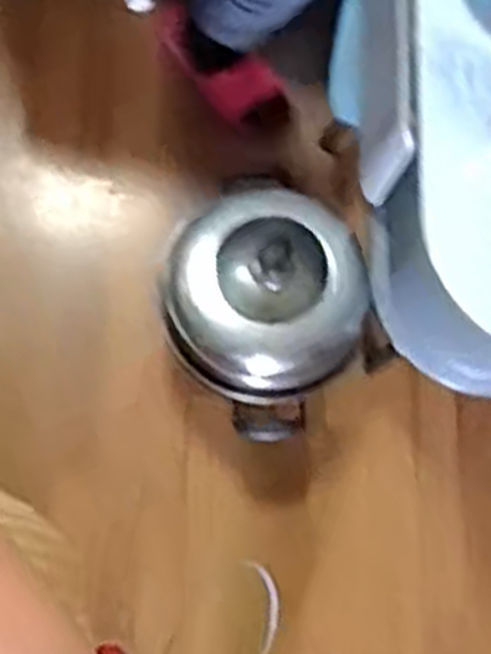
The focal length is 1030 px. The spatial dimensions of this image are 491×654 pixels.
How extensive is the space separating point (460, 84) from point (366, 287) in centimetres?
29.8

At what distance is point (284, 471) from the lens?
151.6 centimetres

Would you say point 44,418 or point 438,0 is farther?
point 44,418

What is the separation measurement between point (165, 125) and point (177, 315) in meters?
0.41

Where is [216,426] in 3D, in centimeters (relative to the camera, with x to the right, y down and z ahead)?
(-4.3, 14.6, 155.4)

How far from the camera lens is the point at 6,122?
165.6 centimetres

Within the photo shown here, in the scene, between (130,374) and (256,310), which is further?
(130,374)

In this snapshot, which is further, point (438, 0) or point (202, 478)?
point (202, 478)

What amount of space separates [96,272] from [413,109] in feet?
2.05

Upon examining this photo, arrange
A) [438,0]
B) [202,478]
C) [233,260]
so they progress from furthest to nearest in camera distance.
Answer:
[202,478] → [233,260] → [438,0]

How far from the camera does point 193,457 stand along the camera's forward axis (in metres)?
1.54

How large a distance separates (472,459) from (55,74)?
888mm

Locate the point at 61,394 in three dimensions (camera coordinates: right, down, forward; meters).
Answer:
(-0.285, 0.102, 1.606)

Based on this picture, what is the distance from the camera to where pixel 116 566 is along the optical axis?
149.0 cm

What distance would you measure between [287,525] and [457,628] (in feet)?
1.11

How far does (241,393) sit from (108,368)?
32.2 centimetres

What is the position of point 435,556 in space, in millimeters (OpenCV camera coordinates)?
(287, 343, 1619)

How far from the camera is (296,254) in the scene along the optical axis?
1.33 metres

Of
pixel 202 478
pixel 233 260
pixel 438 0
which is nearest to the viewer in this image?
pixel 438 0

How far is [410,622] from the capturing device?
5.365 ft

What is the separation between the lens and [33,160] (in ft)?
5.46

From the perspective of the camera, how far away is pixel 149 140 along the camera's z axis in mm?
1652

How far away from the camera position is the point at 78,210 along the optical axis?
166.0 centimetres
